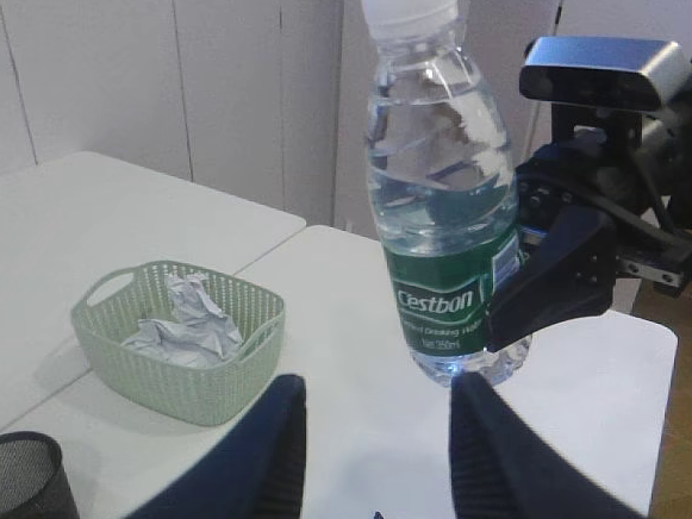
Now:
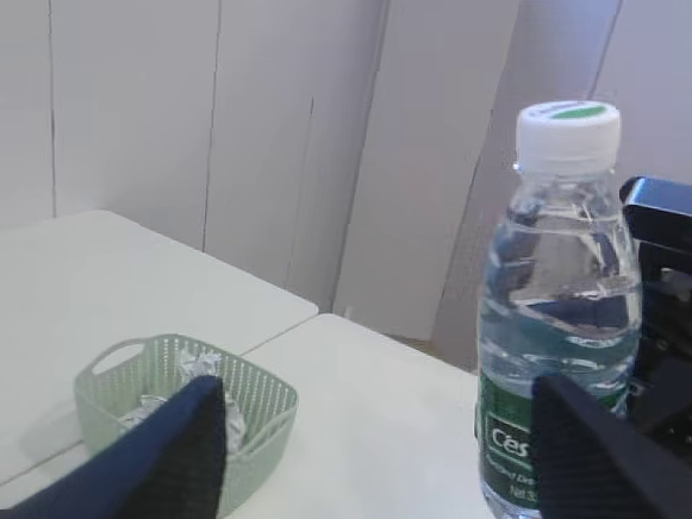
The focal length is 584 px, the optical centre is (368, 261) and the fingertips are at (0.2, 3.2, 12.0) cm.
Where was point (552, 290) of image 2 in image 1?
[423, 160]
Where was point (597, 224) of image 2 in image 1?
[452, 86]
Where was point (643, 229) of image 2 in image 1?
[538, 88]
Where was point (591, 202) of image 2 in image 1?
[442, 63]
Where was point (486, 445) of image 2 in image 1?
[399, 309]
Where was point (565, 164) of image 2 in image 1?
[408, 25]
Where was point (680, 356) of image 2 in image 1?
[580, 203]
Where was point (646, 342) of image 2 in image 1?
[546, 196]
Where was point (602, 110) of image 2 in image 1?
out of view
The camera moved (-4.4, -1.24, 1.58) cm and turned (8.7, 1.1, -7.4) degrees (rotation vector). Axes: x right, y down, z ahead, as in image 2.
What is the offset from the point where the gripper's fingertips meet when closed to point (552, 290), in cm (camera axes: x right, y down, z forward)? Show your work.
Same point in image 1: (423, 160)
Lens distortion: small
Corrected for the turn = (423, 160) rotated by (-8.7, -1.1, 7.4) degrees = (418, 257)
Shift in x = 418 - 552 = -134 px
Pixels from centre = 418 - 368 = 50 px
Depth = (focal length · move right - pixels from centre · move ahead) / shift = (584 · (-4.4) - 50 · 1.58) / (-134) = (-2569.6 - 79) / (-134) = -2648.6 / (-134) = 19.8 cm
Right of the camera = (x - centre x) · depth / focal length = (552 - 368) · 19.8 / 584 = 6.2 cm
Down from the camera = (y - centre y) · depth / focal length = (290 - 261) · 19.8 / 584 = 1.0 cm
Offset = (right, down, depth) - fingertips = (6.2, 1.0, 19.8) - (0.2, 3.2, 12.0) = (6.0, -2.2, 7.8) cm
Would closing now pinch that exact spot? no
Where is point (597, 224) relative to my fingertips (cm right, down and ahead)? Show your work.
Same point in image 1: (452, 86)
Lens distortion: small
Corrected for the turn = (452, 86) rotated by (-8.7, -1.1, 7.4) degrees = (454, 190)
Shift in x = 454 - 597 = -143 px
Pixels from centre = 454 - 368 = 86 px
Depth = (focal length · move right - pixels from centre · move ahead) / shift = (584 · (-4.4) - 86 · 1.58) / (-143) = (-2569.6 - 135.88) / (-143) = -2705.48 / (-143) = 18.9 cm
Right of the camera = (x - centre x) · depth / focal length = (597 - 368) · 18.9 / 584 = 7.4 cm
Down from the camera = (y - centre y) · depth / focal length = (224 - 261) · 18.9 / 584 = -1.2 cm
Offset = (right, down, depth) - fingertips = (7.4, -1.2, 18.9) - (0.2, 3.2, 12.0) = (7.2, -4.4, 6.9) cm
Would closing now pinch that exact spot? no
